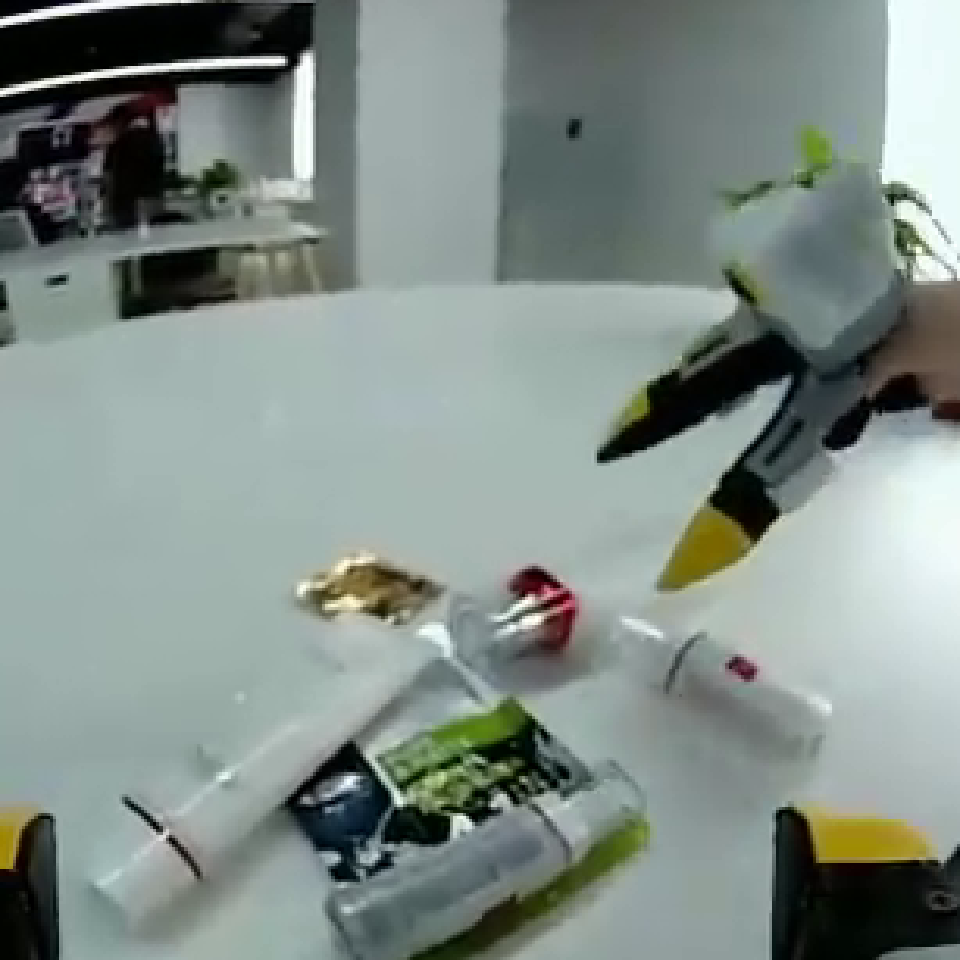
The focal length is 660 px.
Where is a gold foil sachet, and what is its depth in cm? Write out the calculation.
Pixel: (364, 592)
Opposite edges: (305, 581), (439, 595)
Apparent size = √((439 - 305)² + (595 - 581)²) = 135 px
True size ≈ 7.9 cm
Depth = focal length · true size / apparent size = 660 · 7.9 / 135 = 38.6 cm
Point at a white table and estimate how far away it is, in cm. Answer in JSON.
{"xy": [114, 489], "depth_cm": 49.7}
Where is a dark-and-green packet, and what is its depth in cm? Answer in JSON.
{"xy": [433, 786], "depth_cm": 26.1}
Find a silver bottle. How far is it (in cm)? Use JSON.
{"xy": [483, 889], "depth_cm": 19.6}
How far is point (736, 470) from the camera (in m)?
0.269
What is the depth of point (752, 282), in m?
0.230
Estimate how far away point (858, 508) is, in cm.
47.9
